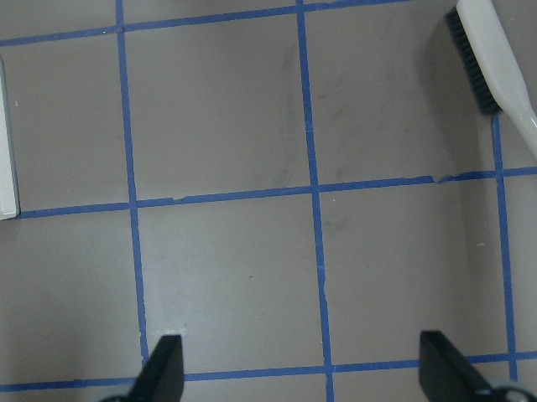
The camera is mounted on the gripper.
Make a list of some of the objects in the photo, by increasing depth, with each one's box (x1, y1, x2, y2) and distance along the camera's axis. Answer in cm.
- white brush: [446, 0, 537, 160], 44.8 cm
- white rectangular object: [0, 59, 19, 220], 52.5 cm

